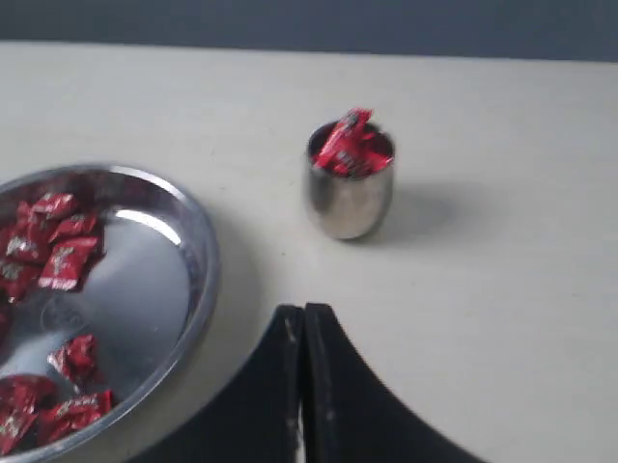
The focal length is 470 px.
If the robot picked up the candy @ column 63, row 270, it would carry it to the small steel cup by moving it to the right in the frame.
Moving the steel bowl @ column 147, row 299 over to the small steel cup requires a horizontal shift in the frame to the right.
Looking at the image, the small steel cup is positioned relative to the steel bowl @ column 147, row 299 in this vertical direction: up.
